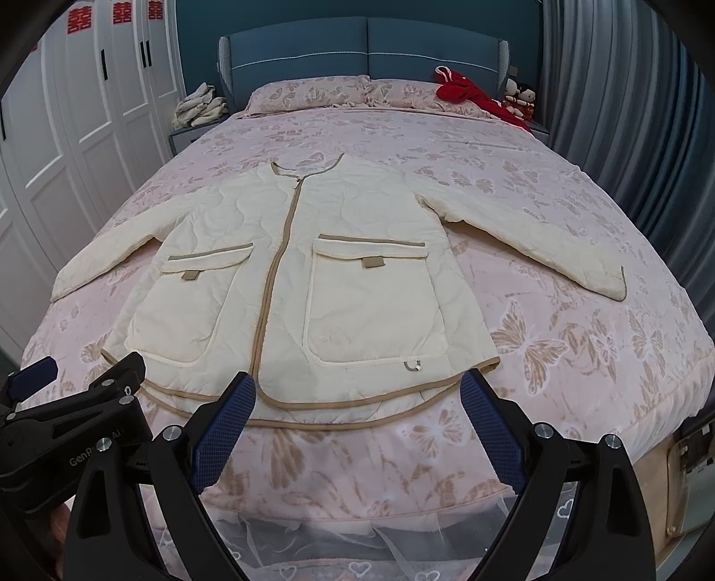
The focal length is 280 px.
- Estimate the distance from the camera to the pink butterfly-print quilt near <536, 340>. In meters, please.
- 0.307 m
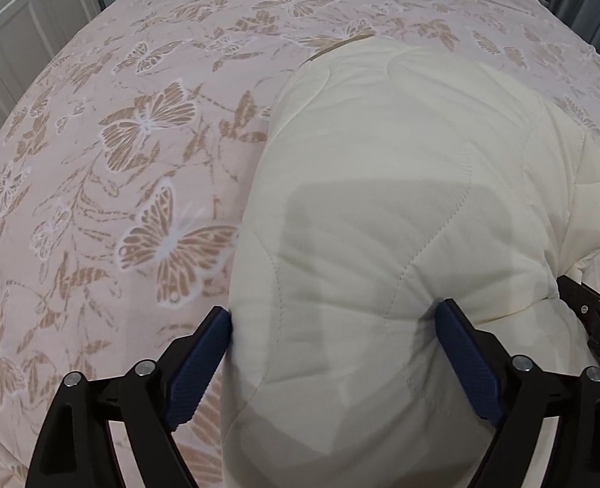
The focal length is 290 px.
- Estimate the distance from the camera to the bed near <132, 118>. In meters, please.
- 0.283 m
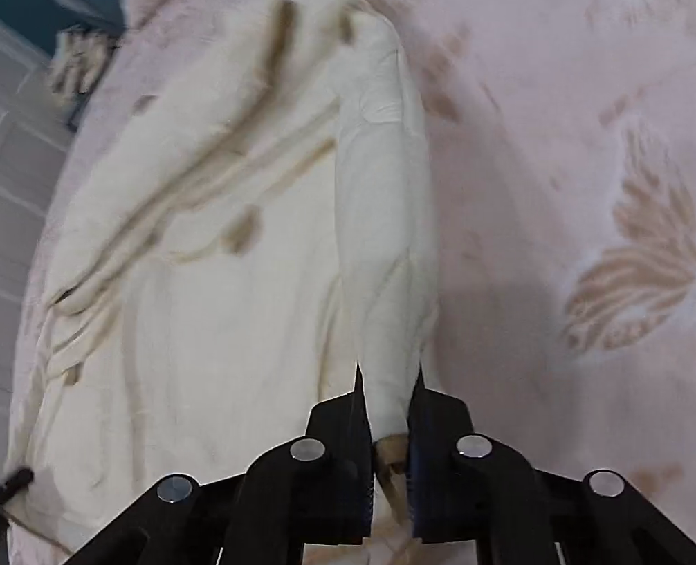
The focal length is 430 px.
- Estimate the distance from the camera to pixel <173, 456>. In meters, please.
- 0.244 m
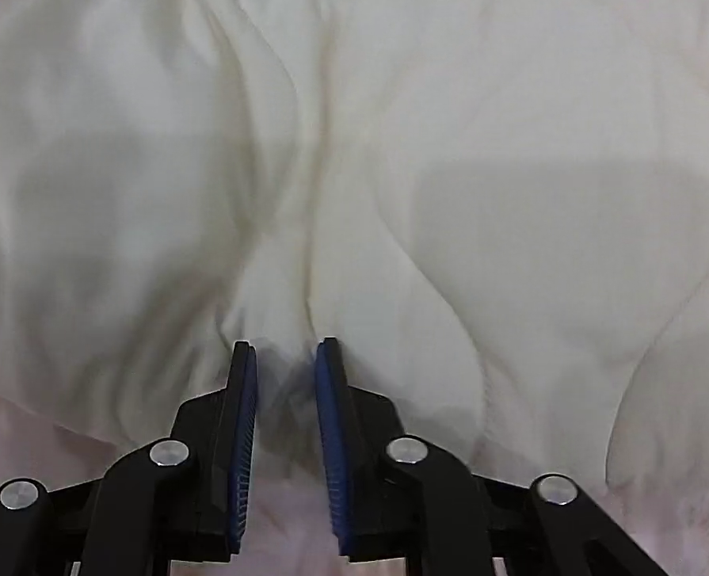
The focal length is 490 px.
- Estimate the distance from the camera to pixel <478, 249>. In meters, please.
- 0.153 m
